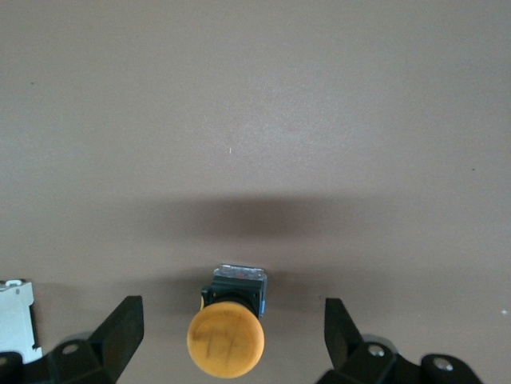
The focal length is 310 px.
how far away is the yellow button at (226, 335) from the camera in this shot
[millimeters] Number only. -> 153
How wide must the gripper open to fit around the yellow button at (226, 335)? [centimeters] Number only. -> 3.8
